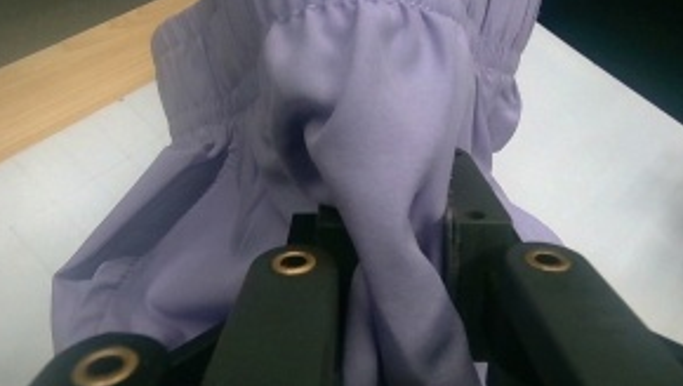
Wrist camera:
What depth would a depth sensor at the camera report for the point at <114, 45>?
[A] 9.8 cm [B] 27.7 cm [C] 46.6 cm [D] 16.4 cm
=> [C] 46.6 cm
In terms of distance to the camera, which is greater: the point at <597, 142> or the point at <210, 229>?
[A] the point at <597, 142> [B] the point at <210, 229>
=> [A] the point at <597, 142>
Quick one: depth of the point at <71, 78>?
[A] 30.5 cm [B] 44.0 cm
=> [B] 44.0 cm
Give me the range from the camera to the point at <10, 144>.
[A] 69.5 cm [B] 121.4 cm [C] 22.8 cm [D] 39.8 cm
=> [D] 39.8 cm
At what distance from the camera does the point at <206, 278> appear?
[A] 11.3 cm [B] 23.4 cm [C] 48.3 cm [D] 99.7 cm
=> [A] 11.3 cm
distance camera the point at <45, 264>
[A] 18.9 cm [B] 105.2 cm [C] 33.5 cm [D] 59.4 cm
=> [C] 33.5 cm
